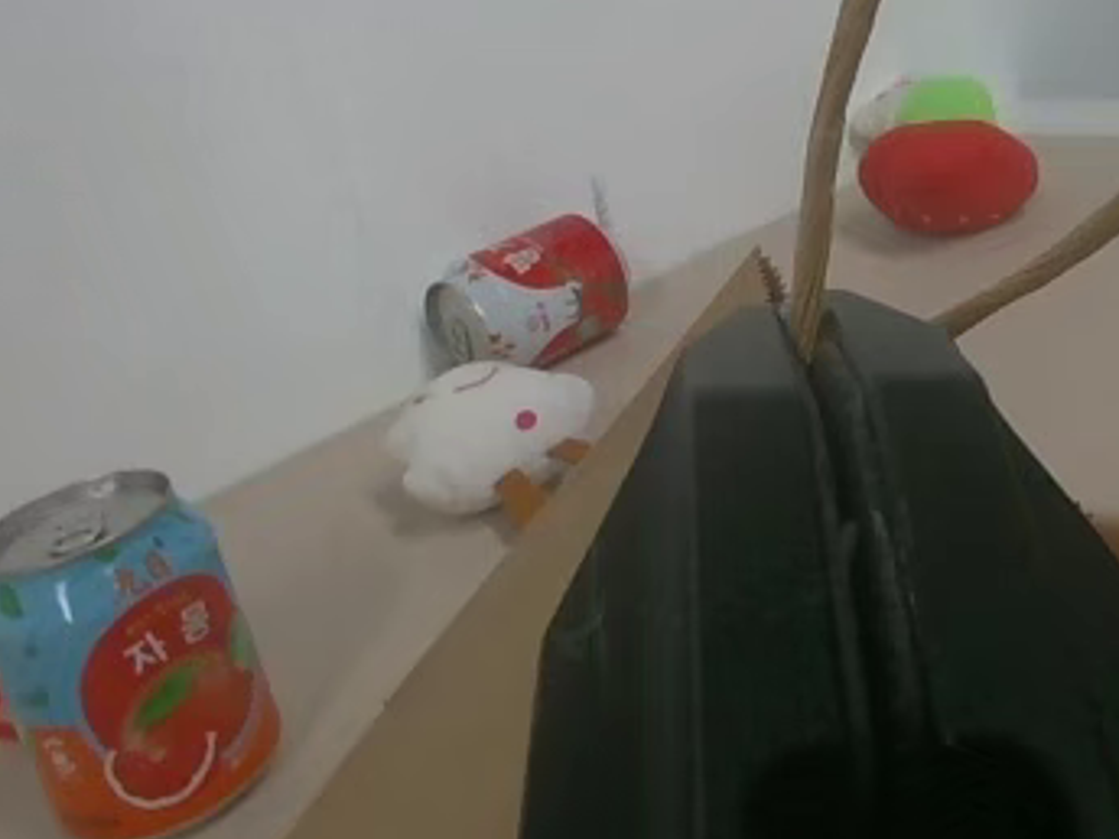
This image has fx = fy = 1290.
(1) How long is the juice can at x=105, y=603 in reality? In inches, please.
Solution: 3.9
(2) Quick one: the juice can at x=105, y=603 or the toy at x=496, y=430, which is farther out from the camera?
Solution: toy
